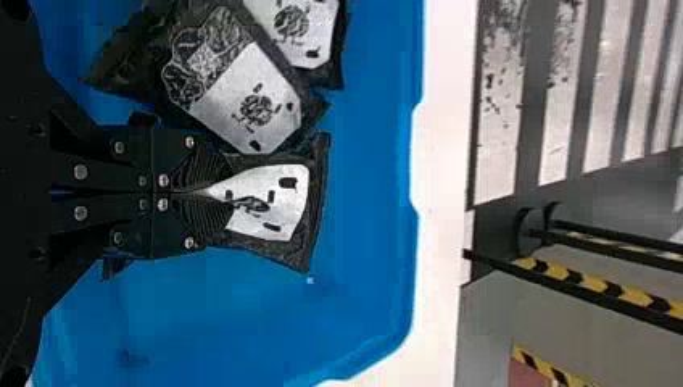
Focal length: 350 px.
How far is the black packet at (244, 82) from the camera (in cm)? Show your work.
True size: about 12.1 cm
Edge pixels: (127, 24), (317, 119)
Size in pixels = sqrt((317 - 127)^2 + (119 - 24)^2) = 212 px
Depth = focal length * true size / size in pixels = 350 * 12.1 / 212 = 20.0 cm
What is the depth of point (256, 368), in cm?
24.6
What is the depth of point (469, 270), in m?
1.90
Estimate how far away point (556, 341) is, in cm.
210.4
